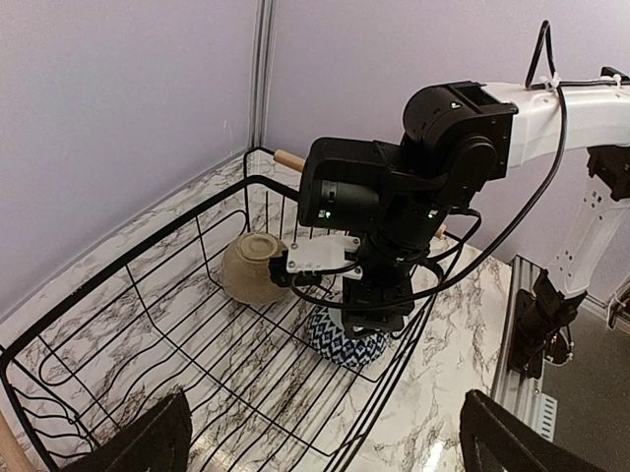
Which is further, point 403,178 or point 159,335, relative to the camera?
point 159,335

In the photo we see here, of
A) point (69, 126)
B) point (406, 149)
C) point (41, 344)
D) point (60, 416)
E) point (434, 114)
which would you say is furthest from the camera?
point (69, 126)

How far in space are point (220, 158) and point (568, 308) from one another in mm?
800

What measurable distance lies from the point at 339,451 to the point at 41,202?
22.67 inches

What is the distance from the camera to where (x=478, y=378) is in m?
0.447

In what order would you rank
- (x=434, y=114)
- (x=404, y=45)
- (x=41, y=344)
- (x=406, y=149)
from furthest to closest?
(x=404, y=45) > (x=41, y=344) > (x=406, y=149) > (x=434, y=114)

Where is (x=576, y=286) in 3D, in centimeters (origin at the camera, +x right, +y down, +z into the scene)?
(37.5, 6.5, 38.7)

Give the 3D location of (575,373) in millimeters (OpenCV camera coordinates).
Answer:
(469, 241, 456)

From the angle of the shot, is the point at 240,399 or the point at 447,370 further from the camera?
the point at 447,370

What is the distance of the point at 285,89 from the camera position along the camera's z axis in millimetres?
755

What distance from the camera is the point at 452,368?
0.457 m

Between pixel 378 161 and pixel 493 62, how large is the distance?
470 millimetres

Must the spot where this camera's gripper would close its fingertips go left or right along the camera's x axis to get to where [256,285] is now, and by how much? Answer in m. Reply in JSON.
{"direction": "left", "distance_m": 0.090}

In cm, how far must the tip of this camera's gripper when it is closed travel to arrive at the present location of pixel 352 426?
34.0

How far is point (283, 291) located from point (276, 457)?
23.3 cm

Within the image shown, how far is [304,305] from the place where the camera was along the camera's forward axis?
51.1cm

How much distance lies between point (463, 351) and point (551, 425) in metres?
0.204

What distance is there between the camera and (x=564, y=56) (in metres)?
0.414

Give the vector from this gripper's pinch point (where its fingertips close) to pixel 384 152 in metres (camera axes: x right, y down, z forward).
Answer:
(0.046, -0.120, 0.148)

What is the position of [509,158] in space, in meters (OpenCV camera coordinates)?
(0.142, -0.063, 0.218)

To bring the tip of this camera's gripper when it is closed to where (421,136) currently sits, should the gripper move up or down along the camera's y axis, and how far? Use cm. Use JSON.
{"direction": "up", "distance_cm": 13.0}

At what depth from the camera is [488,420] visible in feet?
0.239

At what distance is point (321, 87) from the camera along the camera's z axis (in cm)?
70.6

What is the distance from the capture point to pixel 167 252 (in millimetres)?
544

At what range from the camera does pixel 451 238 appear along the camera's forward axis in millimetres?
681

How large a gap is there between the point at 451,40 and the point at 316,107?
350 mm

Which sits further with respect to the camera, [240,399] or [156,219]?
[156,219]
